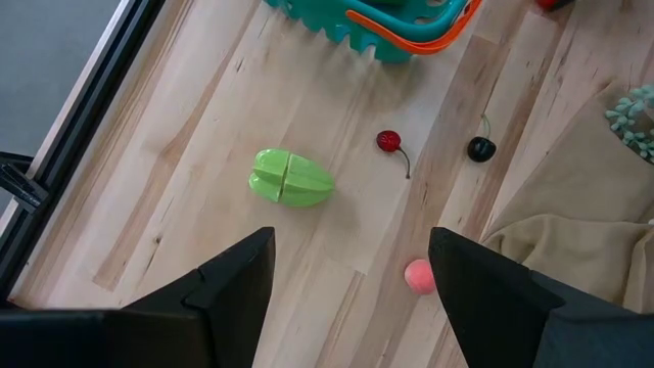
tip-to-pink ball offset	72 millimeters right, then 125 millimeters down, then 160 millimeters forward.
tip-to-basket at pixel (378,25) offset	30 millimeters right, then 89 millimeters up, then 209 millimeters forward.
forward distance from fingertips along the tool axis to the red cherry at pixel (389,139)	225 millimeters.
sideways move to the red cherry at pixel (389,139)	48 millimeters right.
tool tip to the dark cherry at pixel (482,148)	257 millimeters.
